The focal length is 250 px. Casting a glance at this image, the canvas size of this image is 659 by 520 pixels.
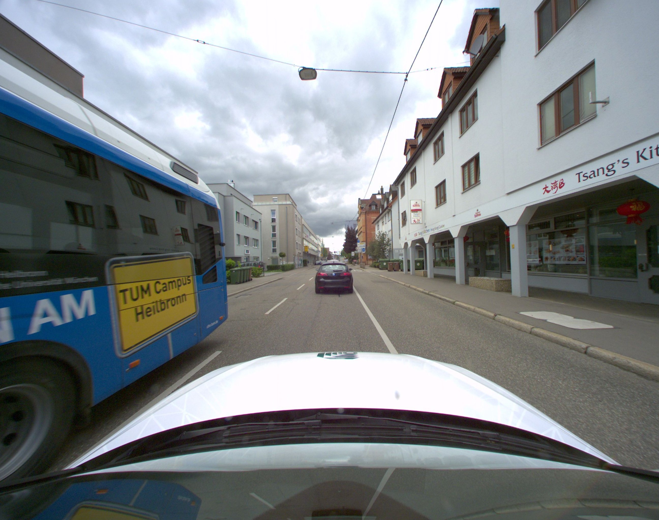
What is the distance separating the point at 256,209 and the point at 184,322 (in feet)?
145

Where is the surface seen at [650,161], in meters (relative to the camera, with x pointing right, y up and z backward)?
(6.15, 1.87, -4.80)

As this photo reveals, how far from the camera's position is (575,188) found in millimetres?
6338

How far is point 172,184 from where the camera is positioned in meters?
3.61

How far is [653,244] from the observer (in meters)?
27.9

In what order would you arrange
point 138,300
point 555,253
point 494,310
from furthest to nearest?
point 555,253
point 494,310
point 138,300

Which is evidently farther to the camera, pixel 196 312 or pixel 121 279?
pixel 196 312

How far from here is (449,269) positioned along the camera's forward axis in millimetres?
19421

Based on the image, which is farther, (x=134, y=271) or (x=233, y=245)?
(x=233, y=245)

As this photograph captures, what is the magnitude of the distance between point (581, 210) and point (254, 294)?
13588mm

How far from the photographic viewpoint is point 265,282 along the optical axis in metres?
18.1

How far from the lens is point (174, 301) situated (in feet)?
11.1

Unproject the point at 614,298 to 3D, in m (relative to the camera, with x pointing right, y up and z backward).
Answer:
(8.68, -1.21, -7.63)

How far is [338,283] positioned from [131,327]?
8253mm

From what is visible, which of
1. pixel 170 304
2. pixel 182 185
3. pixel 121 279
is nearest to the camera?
pixel 121 279

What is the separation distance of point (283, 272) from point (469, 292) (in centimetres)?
2650

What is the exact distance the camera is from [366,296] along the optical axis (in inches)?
399

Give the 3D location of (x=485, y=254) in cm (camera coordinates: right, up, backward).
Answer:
(883, 24, -1441)

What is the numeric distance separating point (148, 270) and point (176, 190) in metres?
1.36

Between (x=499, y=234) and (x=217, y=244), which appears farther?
(x=499, y=234)

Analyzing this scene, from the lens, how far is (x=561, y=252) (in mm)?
9790

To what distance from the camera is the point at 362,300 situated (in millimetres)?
9064

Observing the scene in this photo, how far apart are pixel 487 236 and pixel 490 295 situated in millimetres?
9000
